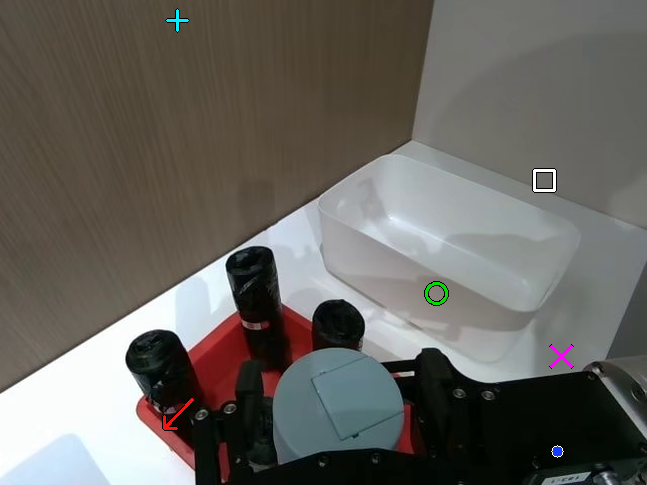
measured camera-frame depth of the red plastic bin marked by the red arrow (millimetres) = 347
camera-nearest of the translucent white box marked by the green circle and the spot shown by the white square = translucent white box marked by the green circle
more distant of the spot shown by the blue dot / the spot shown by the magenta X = spot shown by the magenta X
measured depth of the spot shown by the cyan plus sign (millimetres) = 407
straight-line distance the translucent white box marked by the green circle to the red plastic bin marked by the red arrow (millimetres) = 305
